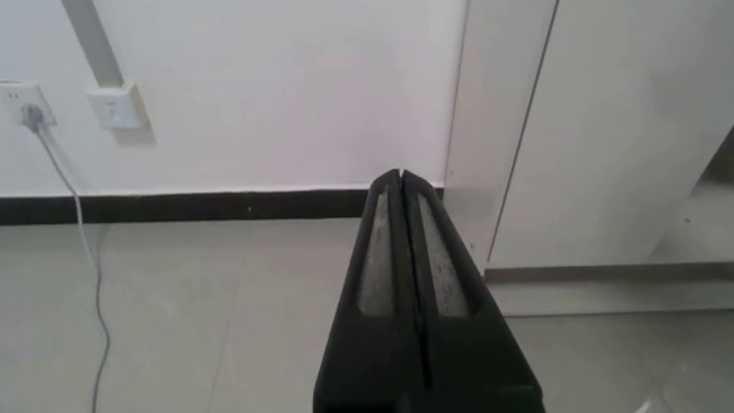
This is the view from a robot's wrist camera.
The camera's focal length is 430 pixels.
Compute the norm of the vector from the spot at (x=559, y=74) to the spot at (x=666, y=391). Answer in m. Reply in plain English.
Going straight from the spot at (x=559, y=74) to the spot at (x=666, y=391) covers 0.490 m.
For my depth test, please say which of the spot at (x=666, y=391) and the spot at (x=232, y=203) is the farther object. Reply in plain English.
Seen from the camera, of the spot at (x=666, y=391) and the spot at (x=232, y=203) the further one is the spot at (x=232, y=203).
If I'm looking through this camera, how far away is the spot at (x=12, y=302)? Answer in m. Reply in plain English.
The spot at (x=12, y=302) lies at roughly 0.653 m from the camera.
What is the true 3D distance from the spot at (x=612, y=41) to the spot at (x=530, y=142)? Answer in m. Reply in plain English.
A string stretched from the spot at (x=612, y=41) to the spot at (x=530, y=142) would measure 0.114 m.
